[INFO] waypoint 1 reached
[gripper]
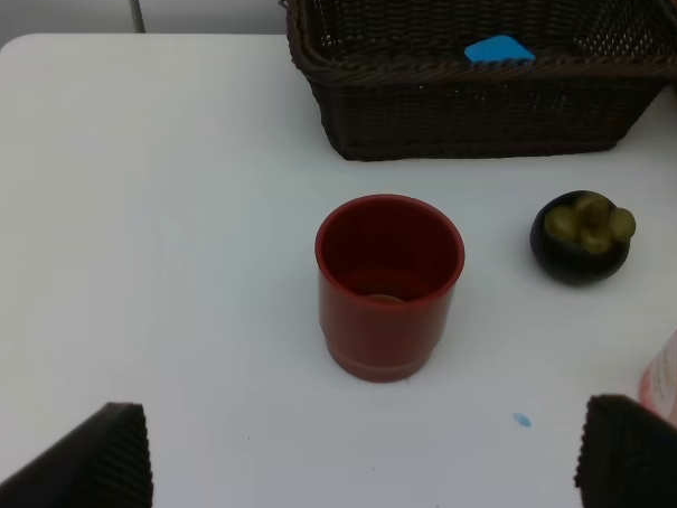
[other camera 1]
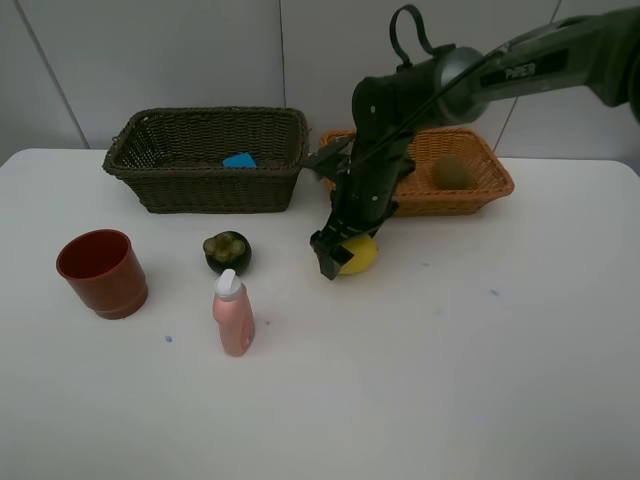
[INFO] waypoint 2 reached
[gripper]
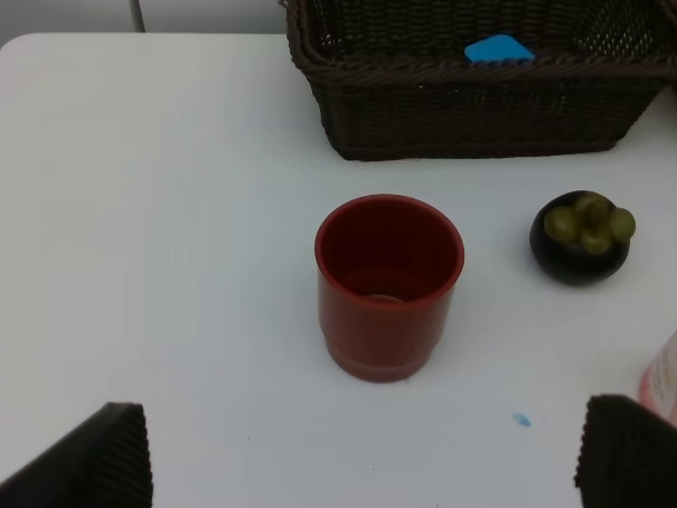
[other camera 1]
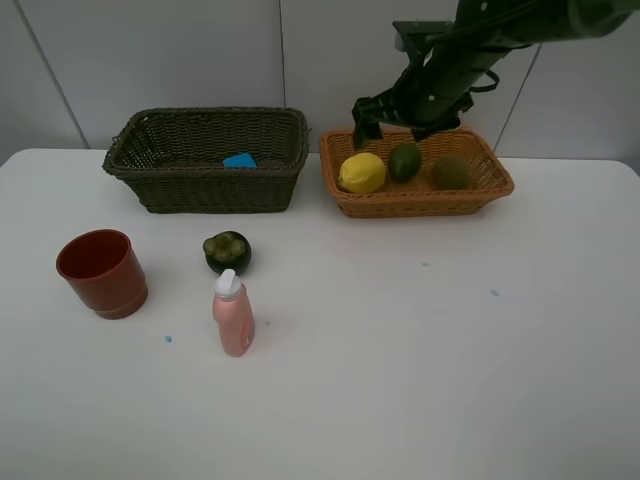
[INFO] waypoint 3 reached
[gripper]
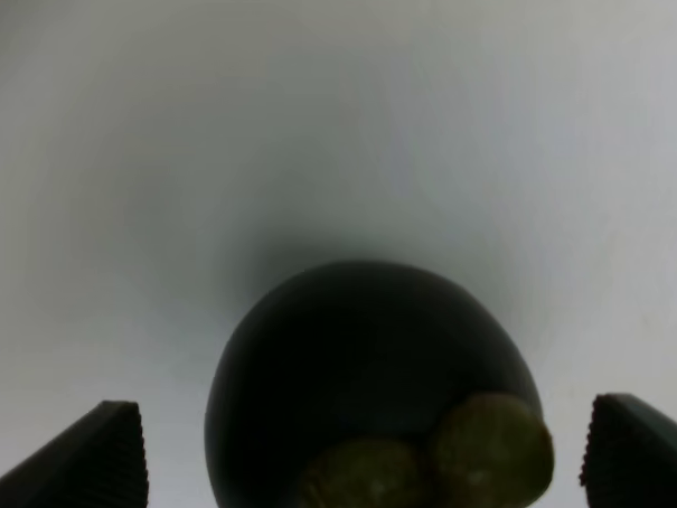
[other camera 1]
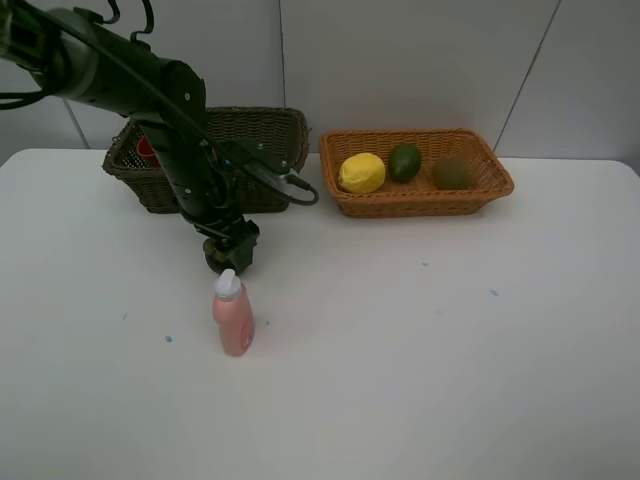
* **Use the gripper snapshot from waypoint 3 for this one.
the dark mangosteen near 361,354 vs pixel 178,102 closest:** The dark mangosteen near 361,354.
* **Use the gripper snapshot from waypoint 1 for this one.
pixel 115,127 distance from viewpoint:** 22 inches.
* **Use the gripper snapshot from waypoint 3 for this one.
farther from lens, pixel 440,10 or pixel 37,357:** Pixel 37,357.
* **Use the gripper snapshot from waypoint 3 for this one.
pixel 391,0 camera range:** 5 inches.
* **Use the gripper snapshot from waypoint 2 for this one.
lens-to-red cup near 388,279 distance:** 18 inches.
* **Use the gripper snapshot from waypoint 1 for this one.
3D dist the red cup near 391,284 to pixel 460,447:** 4 inches.
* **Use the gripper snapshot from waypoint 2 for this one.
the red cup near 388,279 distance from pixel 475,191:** 5 inches.
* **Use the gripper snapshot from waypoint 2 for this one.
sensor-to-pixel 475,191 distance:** 21 inches.
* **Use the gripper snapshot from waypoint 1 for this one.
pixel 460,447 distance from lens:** 15 inches.
